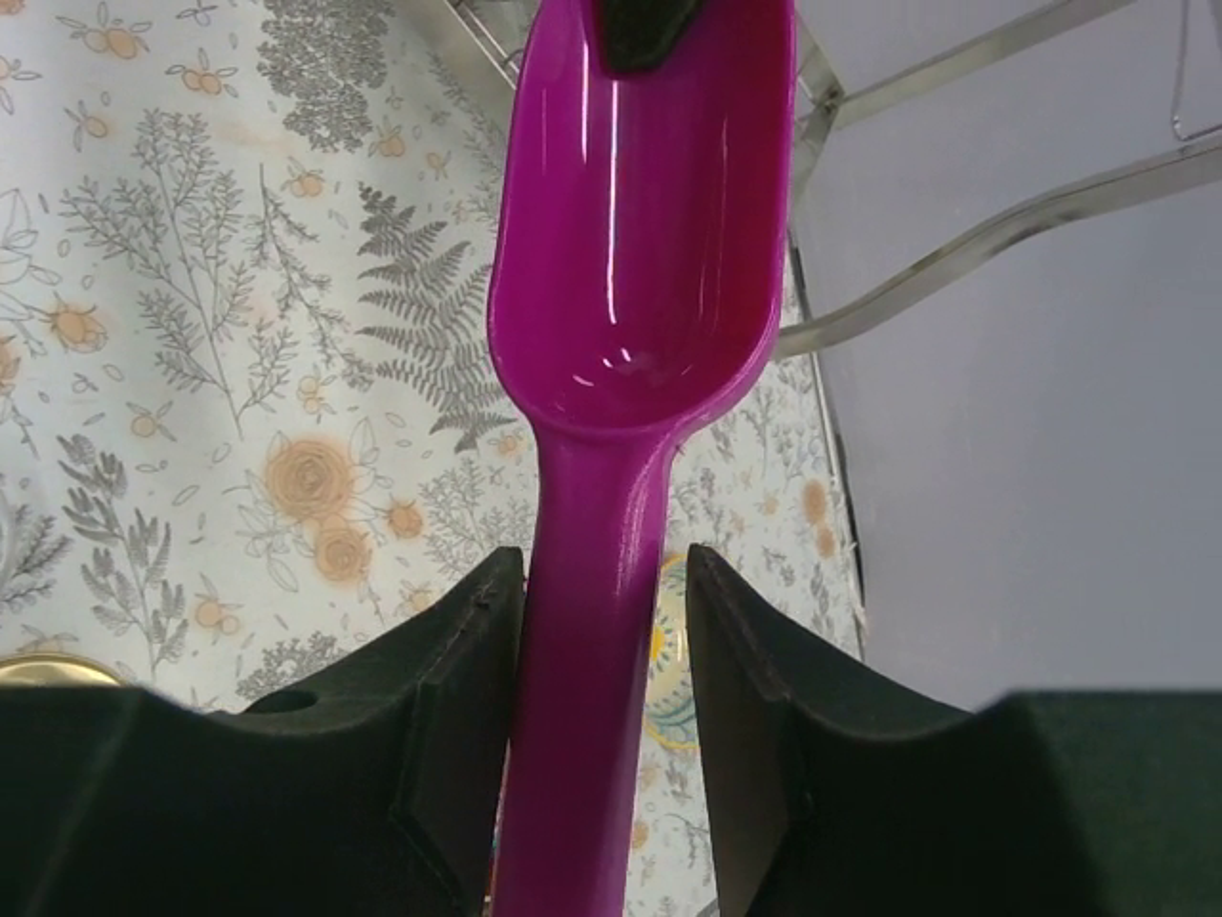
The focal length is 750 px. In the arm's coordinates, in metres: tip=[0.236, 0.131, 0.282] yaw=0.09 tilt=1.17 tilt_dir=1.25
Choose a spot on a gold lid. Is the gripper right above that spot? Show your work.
Gold lid: pixel (35, 669)
Spot straight below the gripper: (211, 565)
Offset right in the picture ≈ -0.063 m
Offset up in the picture ≈ -0.041 m
Picture right, in the arm's axes = (cos(yaw), sin(yaw)) = (cos(0.09), sin(0.09)) = (0.996, 0.090)
Picture up, in the arm's axes = (-sin(yaw), cos(yaw)) = (-0.090, 0.996)
Move = offset right · picture right + offset up · picture up = -0.063 · (0.996, 0.090) + (-0.041) · (-0.090, 0.996) = (-0.059, -0.047) m
New position = tip + move = (0.236, 0.131) + (-0.059, -0.047) = (0.177, 0.084) m
Distance to move = √((-0.059)² + (-0.047)²) = 0.075 m
Lined up (within 0.02 m)? 0.075 ≥ 0.02, so no
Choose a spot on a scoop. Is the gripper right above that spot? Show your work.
Scoop: pixel (634, 314)
Spot straight below the gripper: (211, 565)
Offset right in the picture ≈ 0.003 m
Offset up in the picture ≈ 0.050 m
Picture right, in the arm's axes = (cos(yaw), sin(yaw)) = (cos(0.09), sin(0.09)) = (0.996, 0.090)
Picture up, in the arm's axes = (-sin(yaw), cos(yaw)) = (-0.090, 0.996)
Move = offset right · picture right + offset up · picture up = 0.003 · (0.996, 0.090) + 0.050 · (-0.090, 0.996) = (-0.002, 0.050) m
New position = tip + move = (0.236, 0.131) + (-0.002, 0.050) = (0.234, 0.181) m
Distance to move = √((-0.002)² + 0.050²) = 0.050 m
Lined up (within 0.02 m)? 0.050 ≥ 0.02, so no
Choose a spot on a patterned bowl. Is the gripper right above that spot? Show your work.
Patterned bowl: pixel (669, 696)
Spot straight below the gripper: (211, 565)
Offset right in the picture ≈ 0.287 m
Offset up in the picture ≈ -0.087 m
Picture right, in the arm's axes = (cos(yaw), sin(yaw)) = (cos(0.09), sin(0.09)) = (0.996, 0.090)
Picture up, in the arm's axes = (-sin(yaw), cos(yaw)) = (-0.090, 0.996)
Move = offset right · picture right + offset up · picture up = 0.287 · (0.996, 0.090) + (-0.087) · (-0.090, 0.996) = (0.294, -0.061) m
New position = tip + move = (0.236, 0.131) + (0.294, -0.061) = (0.530, 0.070) m
Distance to move = √(0.294² + (-0.061)²) = 0.300 m
Lined up (within 0.02 m)? 0.300 ≥ 0.02, so no
